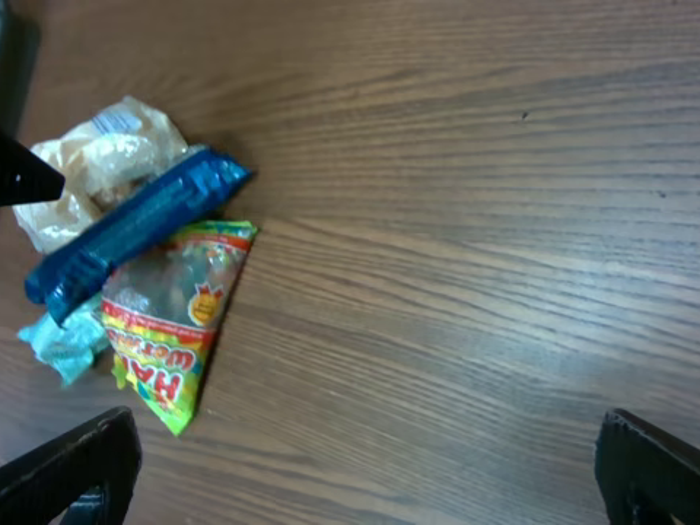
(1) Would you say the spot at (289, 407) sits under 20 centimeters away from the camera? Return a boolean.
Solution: False
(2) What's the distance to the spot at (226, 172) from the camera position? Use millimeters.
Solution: Estimated at 375 millimeters.
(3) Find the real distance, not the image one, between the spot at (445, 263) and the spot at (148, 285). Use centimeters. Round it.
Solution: 23 centimeters
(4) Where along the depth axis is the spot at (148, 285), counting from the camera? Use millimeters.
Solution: 370 millimeters from the camera.
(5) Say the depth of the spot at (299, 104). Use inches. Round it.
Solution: 15 inches or so.
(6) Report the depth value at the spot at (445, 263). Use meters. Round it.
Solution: 0.30 meters.
